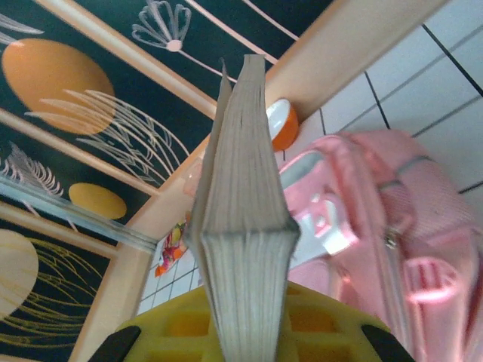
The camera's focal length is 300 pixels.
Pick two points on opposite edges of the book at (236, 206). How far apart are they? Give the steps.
Real span: about 1.8 cm
Edge pixels: (195, 198), (290, 217)
Span in pixels = sqrt((290 - 195)^2 + (217 - 198)^2) = 97 px
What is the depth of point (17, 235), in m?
0.841
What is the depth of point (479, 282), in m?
0.217
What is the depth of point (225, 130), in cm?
7.1
